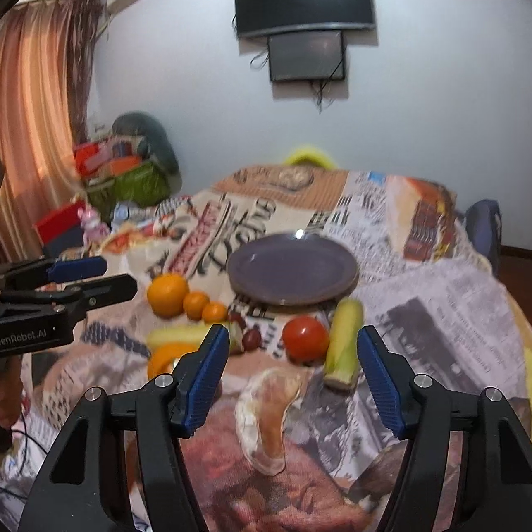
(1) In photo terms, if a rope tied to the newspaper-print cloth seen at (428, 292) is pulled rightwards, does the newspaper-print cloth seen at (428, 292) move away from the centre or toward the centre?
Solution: Away from the centre.
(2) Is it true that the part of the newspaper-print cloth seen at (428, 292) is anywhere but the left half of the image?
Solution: Yes.
